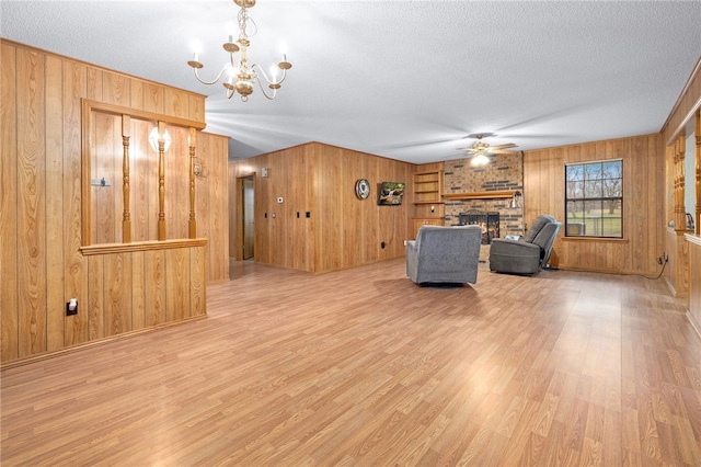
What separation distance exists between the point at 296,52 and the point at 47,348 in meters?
3.18

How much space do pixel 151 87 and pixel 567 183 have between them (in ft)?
23.7

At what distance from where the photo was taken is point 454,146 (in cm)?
651

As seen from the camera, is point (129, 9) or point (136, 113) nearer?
point (129, 9)

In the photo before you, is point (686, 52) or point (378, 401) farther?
point (686, 52)

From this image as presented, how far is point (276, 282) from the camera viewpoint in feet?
17.5

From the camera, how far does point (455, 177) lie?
26.7ft

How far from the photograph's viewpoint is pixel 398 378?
2.14 metres

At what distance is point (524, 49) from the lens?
2.70m

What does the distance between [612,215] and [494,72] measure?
15.9ft

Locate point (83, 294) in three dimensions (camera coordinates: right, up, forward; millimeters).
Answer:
(-2325, -530, 2809)

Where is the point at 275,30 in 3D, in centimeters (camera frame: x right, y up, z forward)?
(-56, 153, 242)

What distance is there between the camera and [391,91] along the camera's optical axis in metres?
3.62

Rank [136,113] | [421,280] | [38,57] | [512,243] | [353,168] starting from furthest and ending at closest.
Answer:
[353,168]
[512,243]
[421,280]
[136,113]
[38,57]

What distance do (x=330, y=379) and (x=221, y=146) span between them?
15.7 feet

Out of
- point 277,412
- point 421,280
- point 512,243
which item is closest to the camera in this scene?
point 277,412

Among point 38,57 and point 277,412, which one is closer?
point 277,412

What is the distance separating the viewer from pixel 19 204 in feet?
8.34

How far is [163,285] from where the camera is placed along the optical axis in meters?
3.26

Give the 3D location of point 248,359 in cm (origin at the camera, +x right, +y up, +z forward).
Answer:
(-78, -96, 247)

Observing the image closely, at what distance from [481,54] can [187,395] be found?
11.2 ft

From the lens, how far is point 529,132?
17.6ft

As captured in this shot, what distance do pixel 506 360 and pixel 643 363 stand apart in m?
0.95
